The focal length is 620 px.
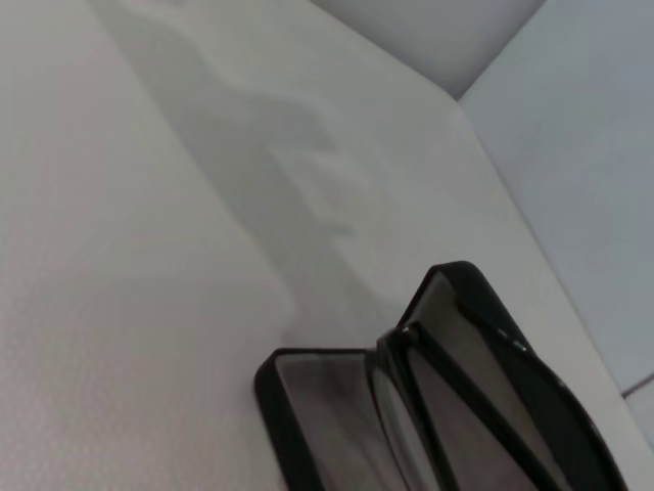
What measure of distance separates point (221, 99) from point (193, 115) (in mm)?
27

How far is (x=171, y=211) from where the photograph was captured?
0.759 feet

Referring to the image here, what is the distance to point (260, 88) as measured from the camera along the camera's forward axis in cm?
33.5

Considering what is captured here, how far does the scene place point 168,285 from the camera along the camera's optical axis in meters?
0.209

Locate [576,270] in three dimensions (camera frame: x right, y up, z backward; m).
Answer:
(0.165, -0.016, -0.423)

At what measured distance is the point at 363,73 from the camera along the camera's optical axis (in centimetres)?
45.2

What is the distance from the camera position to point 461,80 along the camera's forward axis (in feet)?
1.828

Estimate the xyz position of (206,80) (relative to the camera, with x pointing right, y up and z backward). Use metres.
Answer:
(-0.062, 0.082, -0.304)

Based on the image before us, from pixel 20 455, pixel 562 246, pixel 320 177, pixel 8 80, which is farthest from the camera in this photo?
pixel 562 246

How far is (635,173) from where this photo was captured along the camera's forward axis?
0.405 m

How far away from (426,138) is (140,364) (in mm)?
320

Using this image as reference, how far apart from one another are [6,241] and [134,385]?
5.5cm

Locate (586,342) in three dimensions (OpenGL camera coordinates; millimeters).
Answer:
(162, -61, -401)

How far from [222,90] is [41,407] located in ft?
0.628

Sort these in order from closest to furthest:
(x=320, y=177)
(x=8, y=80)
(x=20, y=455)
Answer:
(x=20, y=455) < (x=8, y=80) < (x=320, y=177)

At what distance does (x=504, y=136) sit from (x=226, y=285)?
1.140 feet

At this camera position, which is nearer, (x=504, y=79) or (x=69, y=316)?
(x=69, y=316)

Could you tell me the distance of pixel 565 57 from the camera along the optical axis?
0.470m

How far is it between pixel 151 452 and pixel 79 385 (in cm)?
2.7

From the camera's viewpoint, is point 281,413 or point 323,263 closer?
point 281,413

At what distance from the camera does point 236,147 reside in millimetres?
285

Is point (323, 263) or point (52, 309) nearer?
point (52, 309)

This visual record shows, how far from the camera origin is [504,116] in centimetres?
51.1
